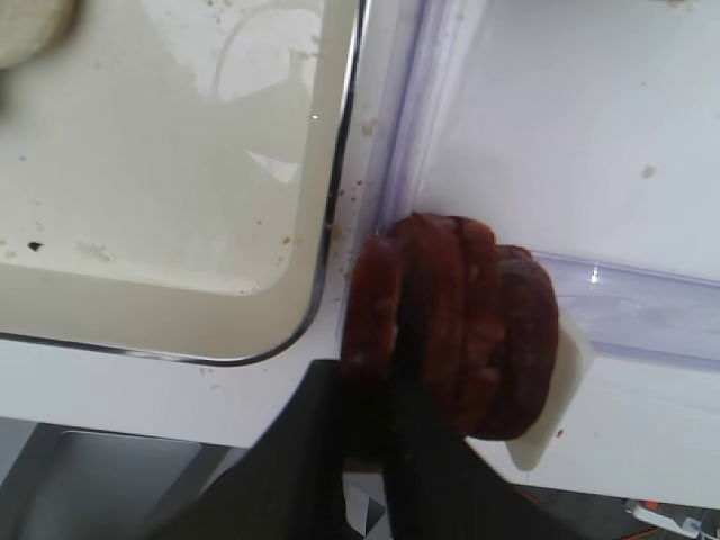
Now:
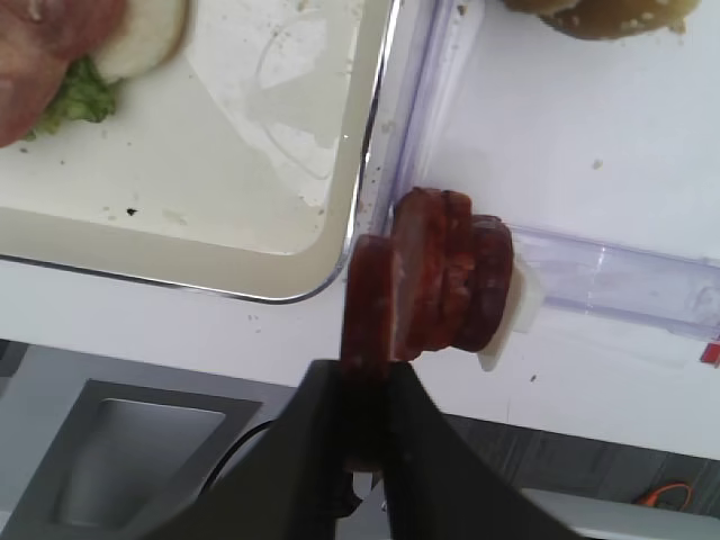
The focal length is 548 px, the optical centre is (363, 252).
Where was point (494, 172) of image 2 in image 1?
[513, 185]
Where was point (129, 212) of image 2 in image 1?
[32, 246]
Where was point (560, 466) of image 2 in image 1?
hidden
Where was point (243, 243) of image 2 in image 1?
[186, 282]
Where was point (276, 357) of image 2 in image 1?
[238, 417]
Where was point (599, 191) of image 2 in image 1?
[650, 207]
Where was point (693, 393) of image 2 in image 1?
out of view
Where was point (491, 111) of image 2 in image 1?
[509, 104]
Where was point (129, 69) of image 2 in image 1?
[4, 56]
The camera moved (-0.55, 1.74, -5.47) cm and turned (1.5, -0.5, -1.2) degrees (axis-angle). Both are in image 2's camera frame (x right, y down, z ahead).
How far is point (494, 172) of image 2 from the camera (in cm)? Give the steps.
Same point in image 1: (513, 185)
Lens distortion: small
Without the rotation = (513, 185) rotated by (-1.5, 0.5, 1.2) degrees = (519, 203)
Parallax in y = 203 − 172 = 31 px
Pixels from centre = 203 − 252 = -49 px
Depth = (focal length × move down − pixels from centre × move ahead) / parallax = (548 × 1.74 − (-49) × (-5.47)) / 31 = (953.52 − 268.03) / 31 = 685.49 / 31 = 22.1 cm
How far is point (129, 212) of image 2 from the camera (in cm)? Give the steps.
Same point in image 1: (32, 246)
Lens distortion: small
Without the rotation = (32, 246) rotated by (-1.5, 0.5, 1.2) degrees = (39, 253)
Parallax in x = 39 − 129 = -90 px
Pixels from centre = 39 − 363 = -324 px
Depth = (focal length × move right − pixels from centre × move ahead) / parallax = (548 × (-0.55) − (-324) × (-5.47)) / (-90) = (-301.4 − 1772.28) / (-90) = -2073.68 / (-90) = 23.0 cm
